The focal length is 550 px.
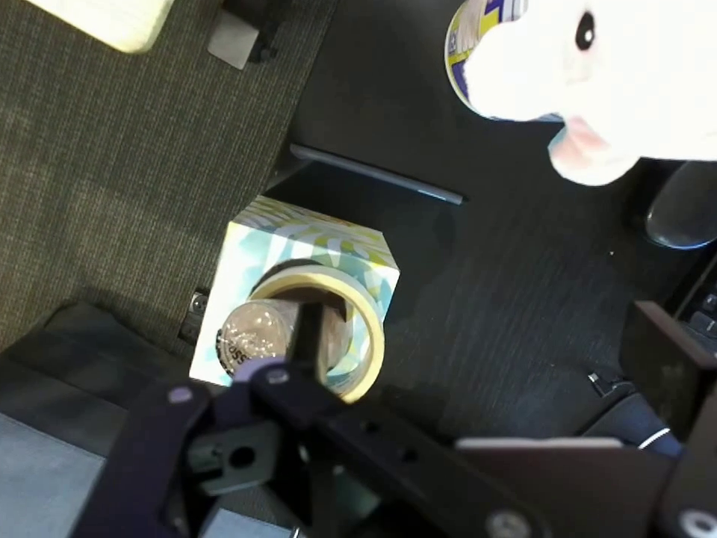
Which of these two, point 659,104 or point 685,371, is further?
point 659,104

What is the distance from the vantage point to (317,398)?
10.8cm

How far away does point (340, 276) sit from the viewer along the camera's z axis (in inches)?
13.35

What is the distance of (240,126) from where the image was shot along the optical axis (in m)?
1.146

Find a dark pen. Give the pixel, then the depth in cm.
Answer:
[380,174], 46.2 cm

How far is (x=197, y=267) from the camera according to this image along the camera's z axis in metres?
1.228

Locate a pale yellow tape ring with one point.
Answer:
(373, 335)

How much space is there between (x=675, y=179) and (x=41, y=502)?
972 millimetres

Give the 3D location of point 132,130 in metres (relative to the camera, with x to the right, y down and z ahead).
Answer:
(-0.463, -0.284, 1.141)

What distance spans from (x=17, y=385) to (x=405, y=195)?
30.40 inches

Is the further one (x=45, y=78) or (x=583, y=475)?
(x=45, y=78)

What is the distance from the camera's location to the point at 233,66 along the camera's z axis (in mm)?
1043

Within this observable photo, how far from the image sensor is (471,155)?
1.528 feet

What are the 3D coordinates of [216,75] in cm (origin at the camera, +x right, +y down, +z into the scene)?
(-28.4, -38.9, 111.5)

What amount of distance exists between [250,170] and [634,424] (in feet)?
2.914

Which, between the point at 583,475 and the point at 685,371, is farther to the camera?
the point at 685,371

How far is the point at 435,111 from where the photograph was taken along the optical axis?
45.5 cm

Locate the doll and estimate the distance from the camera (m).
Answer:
(671,75), 0.176 m

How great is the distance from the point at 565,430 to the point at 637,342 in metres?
0.435

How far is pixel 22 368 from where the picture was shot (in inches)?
37.33

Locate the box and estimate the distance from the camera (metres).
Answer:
[231,261], 0.346 metres

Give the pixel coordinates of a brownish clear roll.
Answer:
[256, 332]
